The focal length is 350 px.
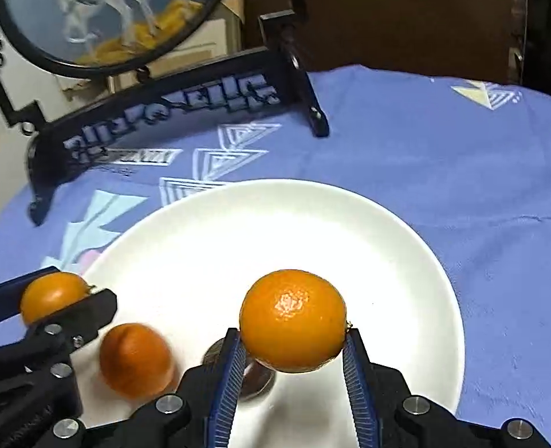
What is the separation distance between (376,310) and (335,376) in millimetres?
48

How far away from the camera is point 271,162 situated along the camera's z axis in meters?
0.360

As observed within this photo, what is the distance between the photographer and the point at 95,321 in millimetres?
135

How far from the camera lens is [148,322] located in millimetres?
230

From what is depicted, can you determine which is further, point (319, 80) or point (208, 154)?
point (319, 80)

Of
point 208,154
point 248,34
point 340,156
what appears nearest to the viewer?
point 340,156

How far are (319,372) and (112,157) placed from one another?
1.300 feet

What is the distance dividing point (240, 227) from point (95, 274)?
0.390 feet

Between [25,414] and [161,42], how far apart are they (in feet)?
1.277

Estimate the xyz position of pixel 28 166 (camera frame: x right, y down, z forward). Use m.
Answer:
(-0.323, -0.080, 0.374)

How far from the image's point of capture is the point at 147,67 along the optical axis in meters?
0.369

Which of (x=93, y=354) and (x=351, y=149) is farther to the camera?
(x=351, y=149)

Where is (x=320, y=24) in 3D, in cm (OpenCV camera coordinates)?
(12.9, -61.7, 95.6)

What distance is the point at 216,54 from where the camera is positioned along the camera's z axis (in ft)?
3.519

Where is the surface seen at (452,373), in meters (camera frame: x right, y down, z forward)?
(0.085, 0.071, 0.143)

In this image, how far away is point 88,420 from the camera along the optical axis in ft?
0.560

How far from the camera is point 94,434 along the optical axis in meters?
0.065

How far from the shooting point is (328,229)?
251mm

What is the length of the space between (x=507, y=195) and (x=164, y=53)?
384mm

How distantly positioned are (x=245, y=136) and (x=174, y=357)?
281mm

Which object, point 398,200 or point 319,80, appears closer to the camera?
point 398,200

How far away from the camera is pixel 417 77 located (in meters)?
0.461

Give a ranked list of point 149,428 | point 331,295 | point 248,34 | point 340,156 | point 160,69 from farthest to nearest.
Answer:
1. point 160,69
2. point 248,34
3. point 340,156
4. point 331,295
5. point 149,428
